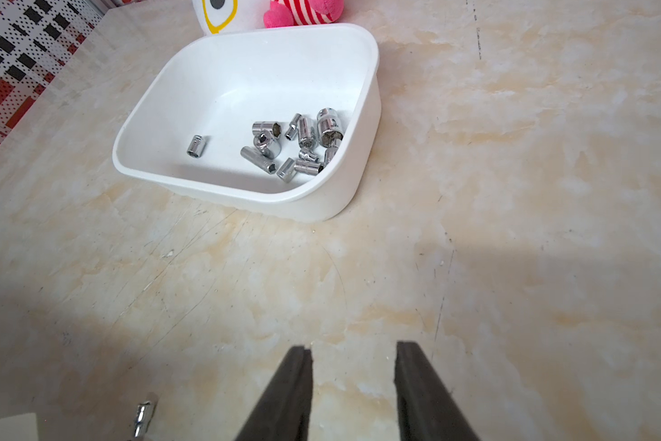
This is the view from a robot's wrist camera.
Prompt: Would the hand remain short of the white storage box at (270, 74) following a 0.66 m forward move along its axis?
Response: no

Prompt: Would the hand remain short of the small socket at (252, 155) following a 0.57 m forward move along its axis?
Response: no

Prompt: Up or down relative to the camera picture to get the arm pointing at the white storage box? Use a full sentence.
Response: For pointing at the white storage box, the required shift in the wrist image is up.

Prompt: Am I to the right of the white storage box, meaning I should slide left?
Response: yes

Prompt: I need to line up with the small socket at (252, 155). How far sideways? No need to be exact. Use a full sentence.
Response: The lateral move that lines the hand up with the small socket at (252, 155) is 0.10 m left.

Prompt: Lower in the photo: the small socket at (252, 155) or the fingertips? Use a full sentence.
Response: In the photo, the fingertips appear lower than the small socket at (252, 155).

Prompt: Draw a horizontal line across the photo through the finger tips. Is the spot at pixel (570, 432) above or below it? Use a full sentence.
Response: In the photo, the spot at pixel (570, 432) is below the finger tips.

